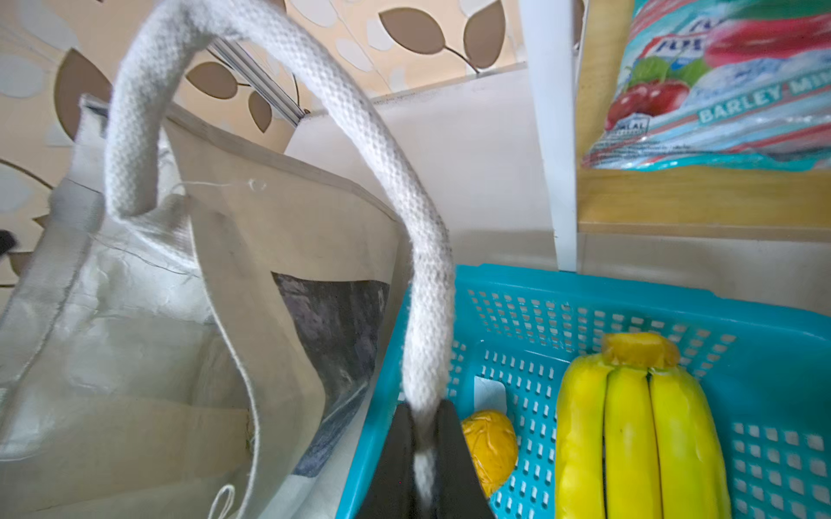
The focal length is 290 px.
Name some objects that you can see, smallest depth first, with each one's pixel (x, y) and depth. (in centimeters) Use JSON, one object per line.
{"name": "wooden shelf", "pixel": [697, 201], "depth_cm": 13.1}
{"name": "teal plastic basket", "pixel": [763, 372], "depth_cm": 16.7}
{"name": "yellow banana bunch", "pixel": [637, 438], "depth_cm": 19.7}

